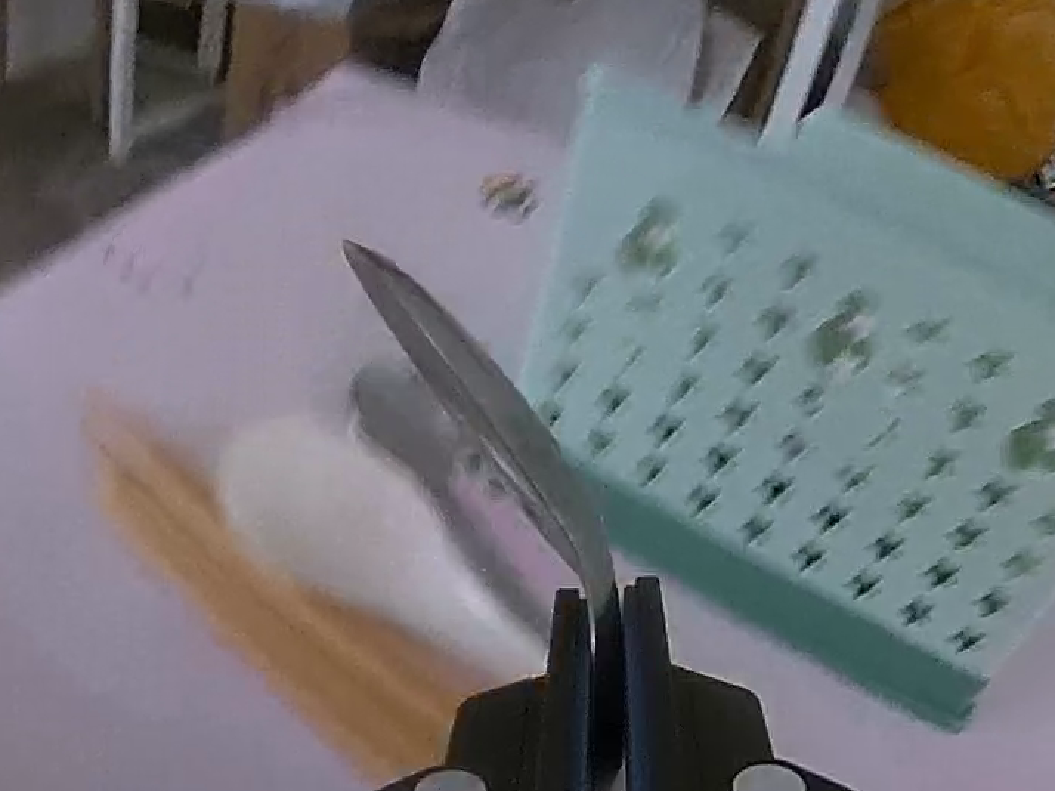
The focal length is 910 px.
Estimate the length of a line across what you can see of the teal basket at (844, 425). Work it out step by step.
Physical span ≈ 15.8 cm
Edge pixels: (698, 595), (941, 161)
Span in pixels = √((941 - 698)² + (595 - 161)²) = 497 px
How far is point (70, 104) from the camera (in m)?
1.584
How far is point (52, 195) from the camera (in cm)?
129.9
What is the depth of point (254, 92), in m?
1.416
